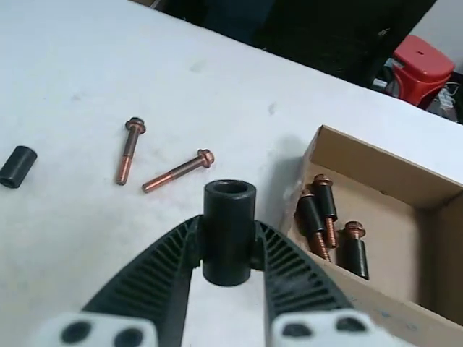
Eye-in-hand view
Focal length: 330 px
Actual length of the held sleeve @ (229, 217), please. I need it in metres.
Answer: 0.04
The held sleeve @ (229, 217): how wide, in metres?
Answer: 0.02
